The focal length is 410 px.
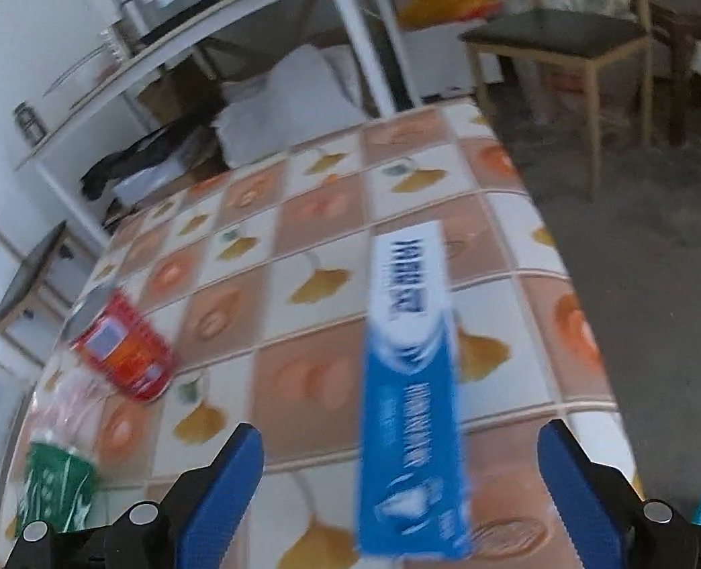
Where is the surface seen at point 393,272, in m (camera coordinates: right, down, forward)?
(0.026, -0.007, 0.244)

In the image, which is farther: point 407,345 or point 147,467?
point 147,467

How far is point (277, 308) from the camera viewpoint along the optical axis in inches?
12.59

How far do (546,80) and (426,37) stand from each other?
0.511 meters

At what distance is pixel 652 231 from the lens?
0.733 metres

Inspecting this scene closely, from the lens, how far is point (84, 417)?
0.343 m

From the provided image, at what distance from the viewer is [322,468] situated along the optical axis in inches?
8.31

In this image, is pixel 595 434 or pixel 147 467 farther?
pixel 147 467

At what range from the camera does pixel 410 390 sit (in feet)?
0.605

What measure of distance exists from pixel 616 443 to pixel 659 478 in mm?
469

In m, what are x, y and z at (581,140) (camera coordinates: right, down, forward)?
(0.663, -0.444, 1.027)

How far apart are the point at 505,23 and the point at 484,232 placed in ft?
3.000

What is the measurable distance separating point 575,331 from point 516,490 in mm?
106

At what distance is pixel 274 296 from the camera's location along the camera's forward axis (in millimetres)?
331

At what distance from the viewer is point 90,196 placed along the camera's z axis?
4.040 ft

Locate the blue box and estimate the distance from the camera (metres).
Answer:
(411, 392), 0.183 metres

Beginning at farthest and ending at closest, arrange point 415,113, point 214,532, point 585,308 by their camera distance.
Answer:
point 585,308 > point 415,113 > point 214,532

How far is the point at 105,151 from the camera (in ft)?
5.635
